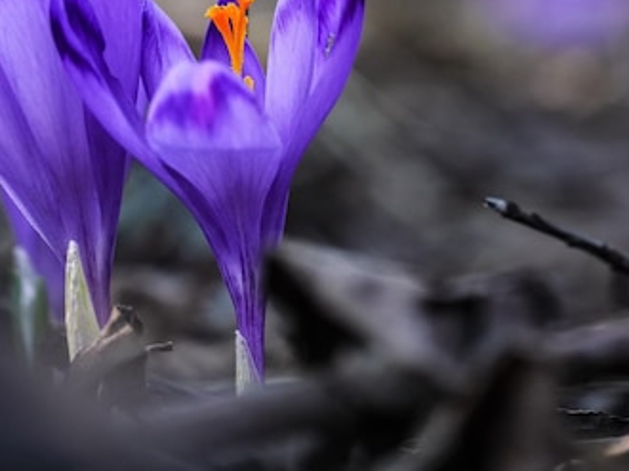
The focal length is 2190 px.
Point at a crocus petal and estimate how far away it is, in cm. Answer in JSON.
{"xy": [50, 103], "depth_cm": 27.9}
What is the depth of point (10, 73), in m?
0.278
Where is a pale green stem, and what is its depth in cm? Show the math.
Position in the image: (27, 304)
Edge pixels: (20, 246), (33, 363)
Span in pixels = sqrt((33 - 20)**2 + (363 - 246)**2) = 118 px
True span ~ 1.7 cm
Distance = focal length * true span / span in pixels = 2190 * 1.7 / 118 = 31.6 cm
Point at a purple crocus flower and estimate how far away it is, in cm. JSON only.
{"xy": [227, 105], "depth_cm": 26.1}
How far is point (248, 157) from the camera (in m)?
0.270
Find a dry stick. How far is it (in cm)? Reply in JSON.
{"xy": [603, 254], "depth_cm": 30.0}
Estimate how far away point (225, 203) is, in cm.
28.0
